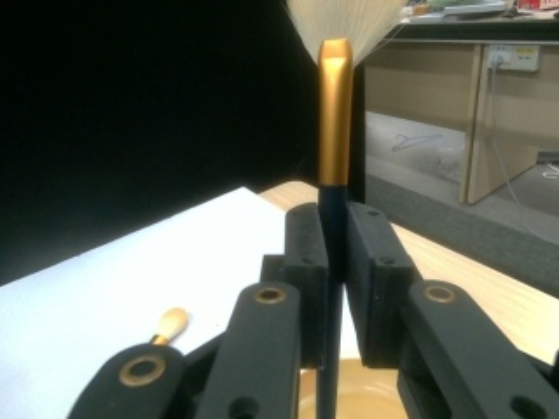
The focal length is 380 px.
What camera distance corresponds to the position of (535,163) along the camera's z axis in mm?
1849

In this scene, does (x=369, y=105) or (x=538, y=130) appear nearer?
(x=538, y=130)

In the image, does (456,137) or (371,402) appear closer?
(371,402)

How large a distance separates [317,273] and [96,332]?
1.180 feet

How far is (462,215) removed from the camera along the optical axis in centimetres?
159.6

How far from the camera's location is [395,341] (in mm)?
77

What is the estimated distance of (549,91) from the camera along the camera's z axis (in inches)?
48.37

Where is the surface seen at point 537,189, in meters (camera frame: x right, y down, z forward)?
(1.185, -0.092, 1.683)

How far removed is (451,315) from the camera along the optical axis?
63mm

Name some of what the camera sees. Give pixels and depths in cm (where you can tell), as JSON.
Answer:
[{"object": "makeup brush", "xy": [334, 112]}, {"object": "cream ribbed cup", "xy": [369, 397], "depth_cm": 19.3}]

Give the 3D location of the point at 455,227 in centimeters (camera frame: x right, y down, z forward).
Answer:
(72.8, 7.6, 153.7)

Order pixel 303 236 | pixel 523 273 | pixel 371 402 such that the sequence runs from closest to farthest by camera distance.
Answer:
pixel 303 236, pixel 371 402, pixel 523 273

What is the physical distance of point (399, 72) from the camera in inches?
64.78

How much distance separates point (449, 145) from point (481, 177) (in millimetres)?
644

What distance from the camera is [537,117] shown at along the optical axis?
4.249ft

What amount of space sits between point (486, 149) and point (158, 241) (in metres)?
1.470

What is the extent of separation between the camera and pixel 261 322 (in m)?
0.063

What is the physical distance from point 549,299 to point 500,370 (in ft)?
1.246
